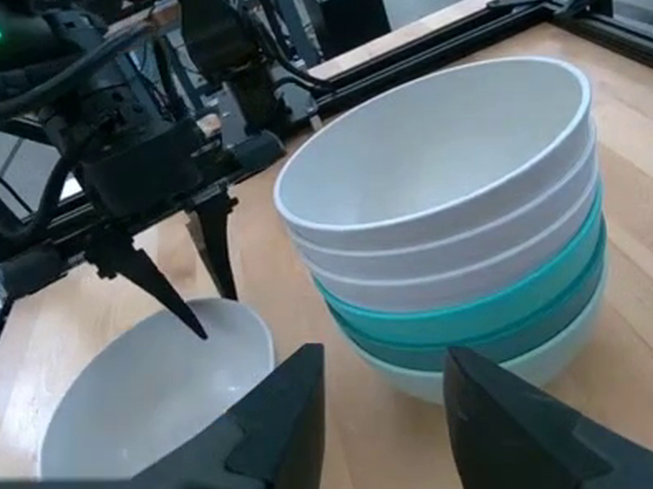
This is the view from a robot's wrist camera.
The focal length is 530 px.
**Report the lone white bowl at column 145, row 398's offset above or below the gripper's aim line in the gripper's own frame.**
Down: 0.145 m

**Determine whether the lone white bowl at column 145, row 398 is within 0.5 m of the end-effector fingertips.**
Yes

